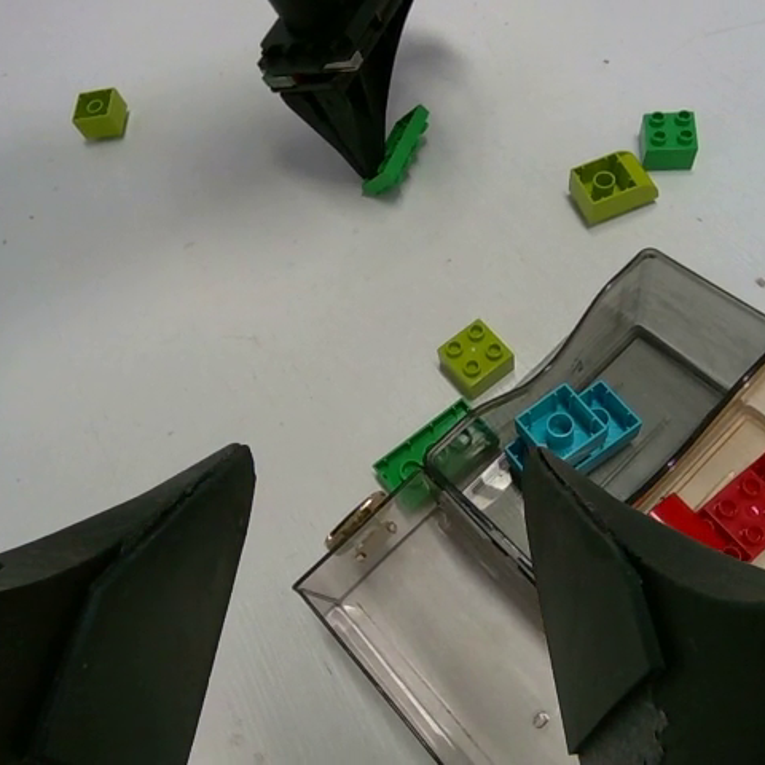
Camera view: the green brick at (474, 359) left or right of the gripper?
Right.
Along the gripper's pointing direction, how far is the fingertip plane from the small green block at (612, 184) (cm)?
26.1 centimetres.
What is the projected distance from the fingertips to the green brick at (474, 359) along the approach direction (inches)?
6.0 inches.
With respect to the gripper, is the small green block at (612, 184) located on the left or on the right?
Right.
